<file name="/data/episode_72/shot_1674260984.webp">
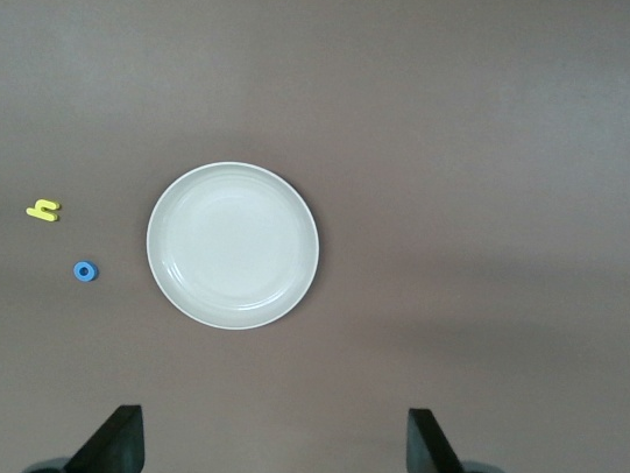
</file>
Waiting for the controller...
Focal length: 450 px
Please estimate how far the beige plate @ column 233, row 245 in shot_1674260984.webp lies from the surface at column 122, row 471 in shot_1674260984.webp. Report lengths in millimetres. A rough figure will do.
418
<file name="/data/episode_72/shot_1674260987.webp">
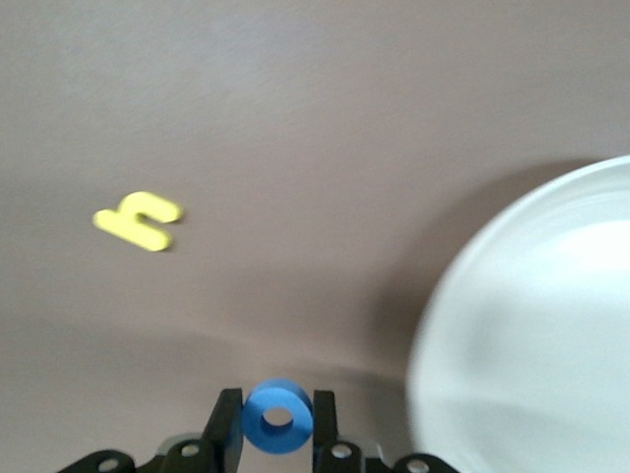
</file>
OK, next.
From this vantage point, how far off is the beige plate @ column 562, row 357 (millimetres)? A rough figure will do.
213
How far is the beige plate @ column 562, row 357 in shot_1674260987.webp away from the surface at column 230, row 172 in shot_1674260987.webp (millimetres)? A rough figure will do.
180
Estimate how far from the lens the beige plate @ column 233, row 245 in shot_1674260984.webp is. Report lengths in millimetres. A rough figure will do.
542
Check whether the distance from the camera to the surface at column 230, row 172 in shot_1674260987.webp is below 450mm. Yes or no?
Yes.
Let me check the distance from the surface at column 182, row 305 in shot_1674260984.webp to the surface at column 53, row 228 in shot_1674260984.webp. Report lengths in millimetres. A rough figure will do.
183
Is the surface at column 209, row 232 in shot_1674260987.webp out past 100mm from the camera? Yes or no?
Yes.
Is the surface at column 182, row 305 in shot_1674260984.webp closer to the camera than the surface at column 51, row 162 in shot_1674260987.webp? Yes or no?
No.
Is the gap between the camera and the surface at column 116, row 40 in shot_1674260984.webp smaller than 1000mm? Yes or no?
Yes.
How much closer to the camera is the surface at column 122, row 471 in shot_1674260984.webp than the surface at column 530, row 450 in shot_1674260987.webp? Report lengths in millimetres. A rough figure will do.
88
